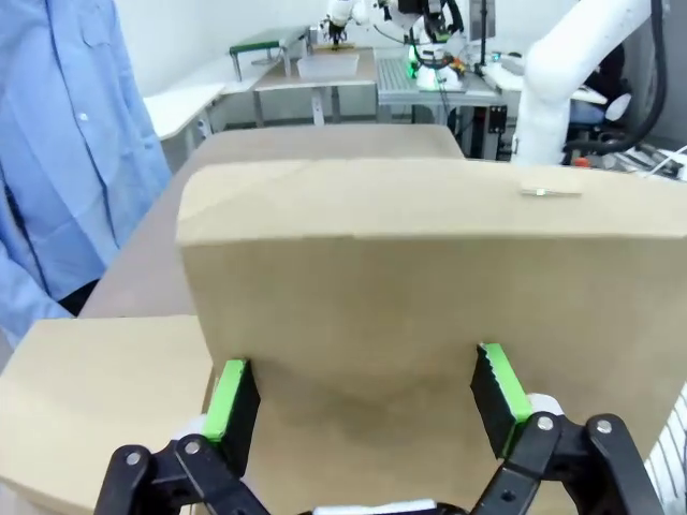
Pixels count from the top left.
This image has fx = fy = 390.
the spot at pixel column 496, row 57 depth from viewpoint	205.5 cm
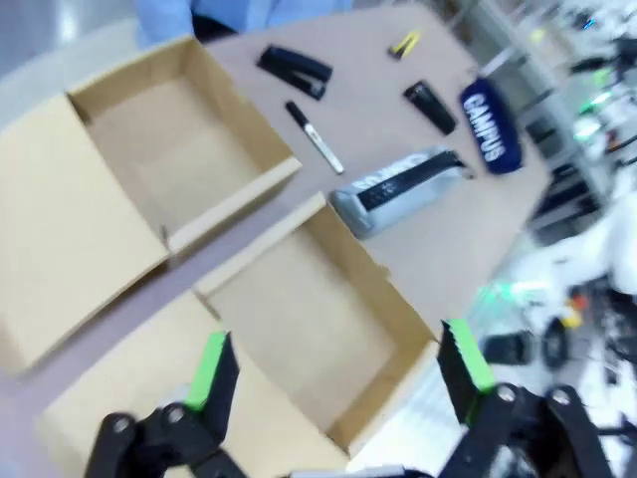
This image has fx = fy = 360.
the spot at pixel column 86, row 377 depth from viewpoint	23.9 cm
